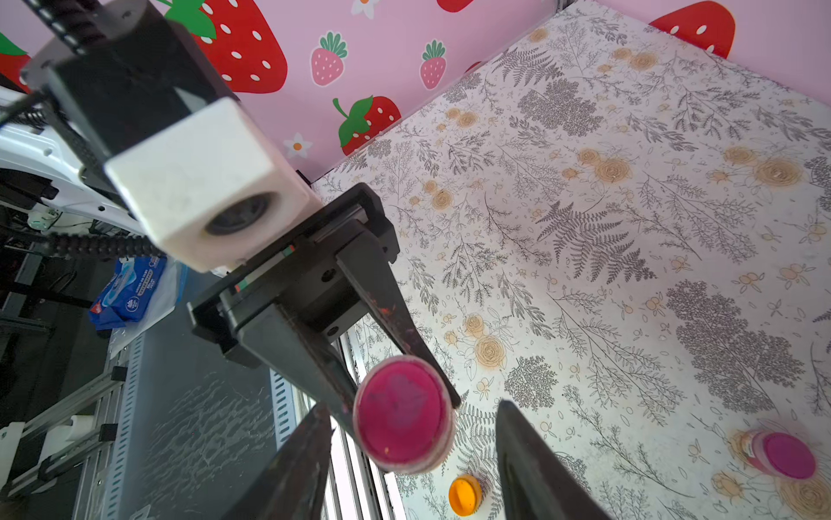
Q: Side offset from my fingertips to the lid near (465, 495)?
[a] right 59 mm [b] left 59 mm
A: [a]
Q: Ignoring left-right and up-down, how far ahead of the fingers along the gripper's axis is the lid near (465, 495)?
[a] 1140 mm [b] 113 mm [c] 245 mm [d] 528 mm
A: [b]
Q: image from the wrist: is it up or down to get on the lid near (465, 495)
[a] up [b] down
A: [b]
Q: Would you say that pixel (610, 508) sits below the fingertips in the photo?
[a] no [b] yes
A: [b]
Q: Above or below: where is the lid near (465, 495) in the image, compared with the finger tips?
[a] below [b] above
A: [a]
